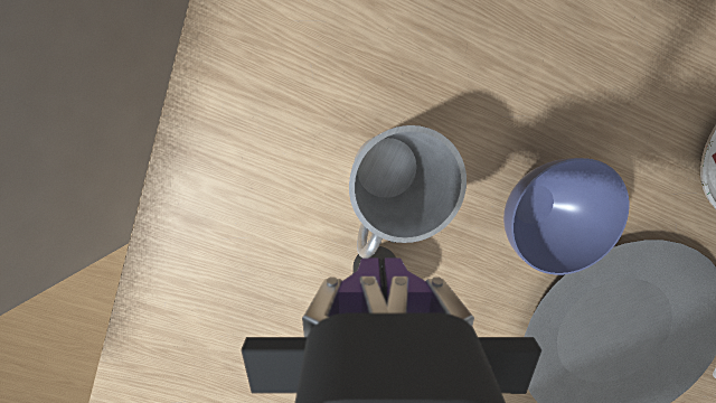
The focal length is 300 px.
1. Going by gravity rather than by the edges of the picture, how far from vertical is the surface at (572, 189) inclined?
45°
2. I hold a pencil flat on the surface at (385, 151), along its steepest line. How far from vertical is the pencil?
90°
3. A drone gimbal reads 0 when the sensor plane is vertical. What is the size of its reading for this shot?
75°
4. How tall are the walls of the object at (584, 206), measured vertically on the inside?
5.4 cm
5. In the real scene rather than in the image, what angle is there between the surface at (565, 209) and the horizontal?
41°
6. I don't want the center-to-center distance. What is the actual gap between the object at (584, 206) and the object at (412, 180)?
7.5 cm
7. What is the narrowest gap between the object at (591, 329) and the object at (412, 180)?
19.8 cm
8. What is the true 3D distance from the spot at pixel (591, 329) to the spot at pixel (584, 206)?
17.8 cm
